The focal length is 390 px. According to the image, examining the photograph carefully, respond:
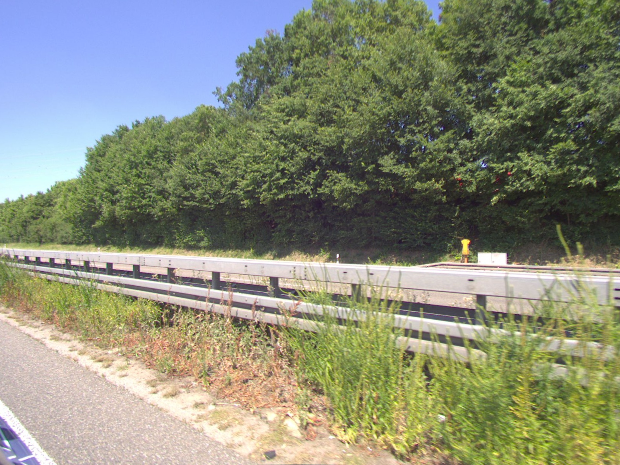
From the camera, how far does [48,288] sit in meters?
9.36

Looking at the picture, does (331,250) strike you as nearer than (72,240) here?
Yes

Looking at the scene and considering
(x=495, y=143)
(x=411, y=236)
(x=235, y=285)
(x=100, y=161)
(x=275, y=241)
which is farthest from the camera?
(x=100, y=161)

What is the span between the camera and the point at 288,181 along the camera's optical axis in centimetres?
3165

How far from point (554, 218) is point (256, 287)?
69.0 feet

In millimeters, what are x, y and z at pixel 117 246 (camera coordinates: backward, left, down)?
(-59052, 29744, 2093)

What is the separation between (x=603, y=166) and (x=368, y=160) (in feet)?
40.0

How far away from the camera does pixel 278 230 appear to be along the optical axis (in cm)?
3667

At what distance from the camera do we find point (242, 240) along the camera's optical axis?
40.0m

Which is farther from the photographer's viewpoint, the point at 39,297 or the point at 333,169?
the point at 333,169

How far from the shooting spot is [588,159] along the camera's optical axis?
63.9ft

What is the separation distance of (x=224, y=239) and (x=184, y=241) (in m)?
6.57

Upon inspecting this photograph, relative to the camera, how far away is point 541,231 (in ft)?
76.4

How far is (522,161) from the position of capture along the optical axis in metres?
20.9

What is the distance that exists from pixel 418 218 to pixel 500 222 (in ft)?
16.4

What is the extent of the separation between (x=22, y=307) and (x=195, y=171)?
107 feet

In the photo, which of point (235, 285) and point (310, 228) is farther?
point (310, 228)

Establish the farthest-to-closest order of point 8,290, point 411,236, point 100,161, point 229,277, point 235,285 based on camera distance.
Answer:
1. point 100,161
2. point 411,236
3. point 235,285
4. point 8,290
5. point 229,277

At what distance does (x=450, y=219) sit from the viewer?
29.0m

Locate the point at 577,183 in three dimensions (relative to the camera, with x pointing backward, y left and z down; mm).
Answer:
(-19640, -13362, -2403)

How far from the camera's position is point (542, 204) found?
865 inches

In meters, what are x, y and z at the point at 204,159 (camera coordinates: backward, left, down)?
(-39.09, 10.77, -7.18)

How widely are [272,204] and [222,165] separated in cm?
672
